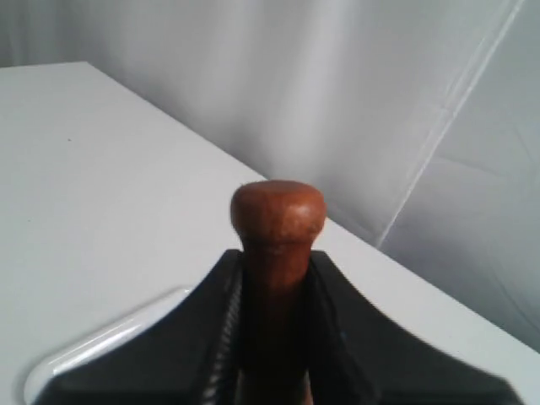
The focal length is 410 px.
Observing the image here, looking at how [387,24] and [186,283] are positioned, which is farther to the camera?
[387,24]

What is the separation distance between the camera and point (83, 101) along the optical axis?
0.836 metres

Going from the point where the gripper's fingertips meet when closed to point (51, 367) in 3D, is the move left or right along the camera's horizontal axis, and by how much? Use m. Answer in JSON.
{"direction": "left", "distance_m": 0.193}

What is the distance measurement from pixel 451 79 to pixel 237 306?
542 mm

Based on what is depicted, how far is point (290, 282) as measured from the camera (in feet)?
0.311

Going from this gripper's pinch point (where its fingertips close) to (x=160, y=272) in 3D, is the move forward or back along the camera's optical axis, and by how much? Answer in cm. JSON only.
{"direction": "forward", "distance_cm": 37.2}

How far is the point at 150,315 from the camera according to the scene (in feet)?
1.426

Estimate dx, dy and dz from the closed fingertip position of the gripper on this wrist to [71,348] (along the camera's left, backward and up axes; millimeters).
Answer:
(185, -268, -117)

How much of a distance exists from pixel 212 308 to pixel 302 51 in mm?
613

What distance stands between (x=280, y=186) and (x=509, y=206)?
54.7cm

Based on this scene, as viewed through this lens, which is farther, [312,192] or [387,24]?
[387,24]

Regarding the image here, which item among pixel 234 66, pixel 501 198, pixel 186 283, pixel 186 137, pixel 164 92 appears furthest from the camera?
pixel 164 92

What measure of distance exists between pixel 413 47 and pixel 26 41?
1064 mm

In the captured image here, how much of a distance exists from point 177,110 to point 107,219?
1.252 feet

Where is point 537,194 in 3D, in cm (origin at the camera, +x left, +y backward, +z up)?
(-33.8, -52.9, -1.2)

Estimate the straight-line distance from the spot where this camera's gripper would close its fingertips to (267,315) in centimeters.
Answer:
4.1

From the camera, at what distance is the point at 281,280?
0.101 meters

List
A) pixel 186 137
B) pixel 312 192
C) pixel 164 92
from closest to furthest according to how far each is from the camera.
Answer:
pixel 312 192
pixel 186 137
pixel 164 92

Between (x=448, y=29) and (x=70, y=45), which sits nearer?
(x=448, y=29)

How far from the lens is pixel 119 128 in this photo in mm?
770

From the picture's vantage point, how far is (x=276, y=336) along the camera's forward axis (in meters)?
0.104

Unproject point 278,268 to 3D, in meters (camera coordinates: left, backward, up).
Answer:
(-0.002, -0.103, -0.021)

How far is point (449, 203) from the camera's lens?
1.977 feet

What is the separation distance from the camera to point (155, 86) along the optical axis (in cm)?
88.7

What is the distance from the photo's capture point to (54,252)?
48.2cm

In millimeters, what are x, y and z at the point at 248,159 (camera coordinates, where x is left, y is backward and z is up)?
(40, -799, 50)

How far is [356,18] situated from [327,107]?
13.6 centimetres
